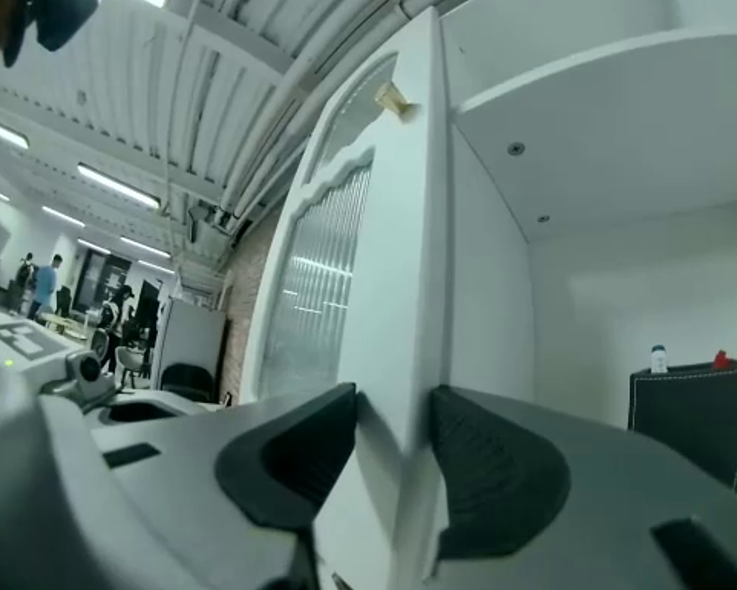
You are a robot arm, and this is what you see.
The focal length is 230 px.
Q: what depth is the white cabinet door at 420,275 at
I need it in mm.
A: 105 mm.
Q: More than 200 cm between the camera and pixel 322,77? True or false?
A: False.
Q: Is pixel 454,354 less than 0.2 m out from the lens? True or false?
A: True.
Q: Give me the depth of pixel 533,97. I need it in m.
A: 0.105 m.
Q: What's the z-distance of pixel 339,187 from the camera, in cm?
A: 20.9 cm.
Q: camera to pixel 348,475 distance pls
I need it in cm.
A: 10.9 cm.
